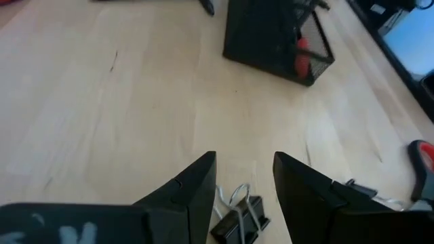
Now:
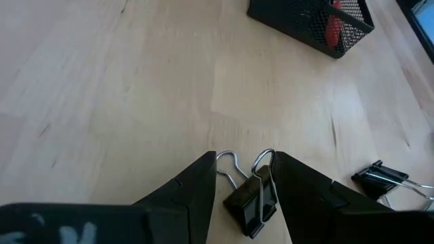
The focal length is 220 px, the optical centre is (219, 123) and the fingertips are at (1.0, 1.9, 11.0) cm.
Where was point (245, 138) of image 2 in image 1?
[223, 174]
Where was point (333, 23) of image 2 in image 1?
[301, 57]
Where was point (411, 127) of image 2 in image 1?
[382, 143]
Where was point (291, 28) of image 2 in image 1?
[263, 63]
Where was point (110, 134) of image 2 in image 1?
[104, 180]
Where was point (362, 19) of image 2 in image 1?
[326, 52]
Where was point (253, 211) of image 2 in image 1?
[236, 239]
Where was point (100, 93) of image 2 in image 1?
[94, 144]
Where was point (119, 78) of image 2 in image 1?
[110, 128]
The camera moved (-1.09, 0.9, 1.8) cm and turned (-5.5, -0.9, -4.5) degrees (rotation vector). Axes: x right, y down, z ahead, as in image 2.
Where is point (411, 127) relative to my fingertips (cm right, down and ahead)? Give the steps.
Match in image 1: (382, 143)
Lens distortion: small
Corrected for the turn = (382, 143) rotated by (5.5, 0.9, 4.5) degrees = (385, 135)
Disparity in x = 385 - 411 = -26 px
Pixels from centre = 385 - 219 = 166 px
Depth = (focal length * move right - pixels from centre * move ahead) / disparity = (220 * (-1.09) - 166 * 1.8) / (-26) = (-239.8 - 298.8) / (-26) = -538.6 / (-26) = 20.7 cm
Right of the camera ~ 18.3 cm
Down from the camera ~ 0.4 cm
From the fingertips = (right, down, depth) - fingertips = (18.3, 0.4, 20.7) - (1.0, 1.9, 11.0) = (17.3, -1.5, 9.7) cm
Would closing now pinch that exact spot? no
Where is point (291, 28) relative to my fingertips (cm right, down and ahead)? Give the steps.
Match in image 1: (263, 63)
Lens distortion: small
Corrected for the turn = (263, 63) rotated by (5.5, 0.9, 4.5) degrees = (274, 43)
Disparity in x = 274 - 291 = -17 px
Pixels from centre = 274 - 219 = 55 px
Depth = (focal length * move right - pixels from centre * move ahead) / disparity = (220 * (-1.09) - 55 * 1.8) / (-17) = (-239.8 - 99) / (-17) = -338.8 / (-17) = 19.9 cm
Right of the camera = (x - centre x) * depth / focal length = (291 - 219) * 19.9 / 220 = 6.5 cm
Down from the camera = (y - centre y) * depth / focal length = (28 - 123) * 19.9 / 220 = -8.6 cm
From the fingertips = (right, down, depth) - fingertips = (6.5, -8.6, 19.9) - (1.0, 1.9, 11.0) = (5.5, -10.5, 8.9) cm
Would closing now pinch that exact spot? no
